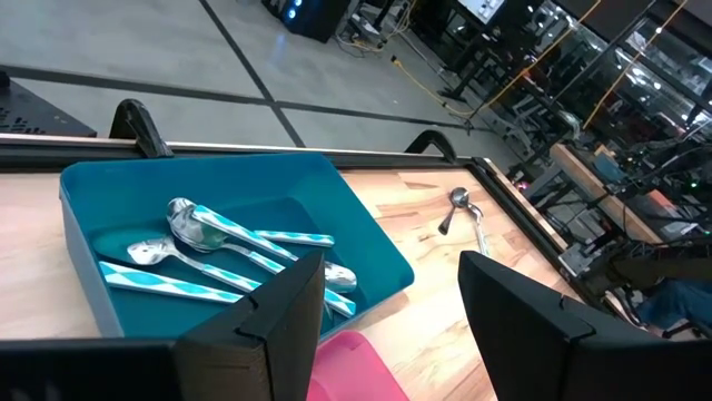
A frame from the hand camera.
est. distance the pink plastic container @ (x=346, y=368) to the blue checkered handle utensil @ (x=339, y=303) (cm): 6.1
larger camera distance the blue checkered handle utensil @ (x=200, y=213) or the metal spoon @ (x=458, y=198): metal spoon
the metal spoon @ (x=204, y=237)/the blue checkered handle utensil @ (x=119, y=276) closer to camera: blue checkered handle utensil
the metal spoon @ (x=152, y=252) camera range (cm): 29.1
